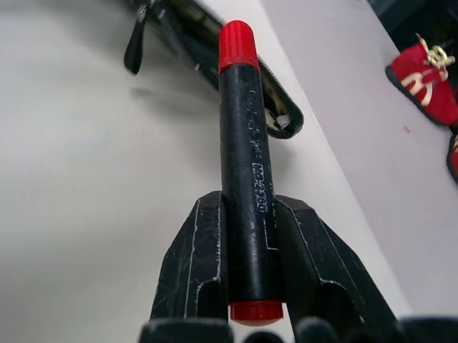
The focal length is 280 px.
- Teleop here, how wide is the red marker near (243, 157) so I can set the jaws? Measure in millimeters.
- I'd put it at 17 mm.
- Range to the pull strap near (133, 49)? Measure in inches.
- Somewhere near 8.3 in.
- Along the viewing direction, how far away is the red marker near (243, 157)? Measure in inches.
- Close to 3.7 in.
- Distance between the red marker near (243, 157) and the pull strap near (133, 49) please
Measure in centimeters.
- About 16.5 cm, straight-line.
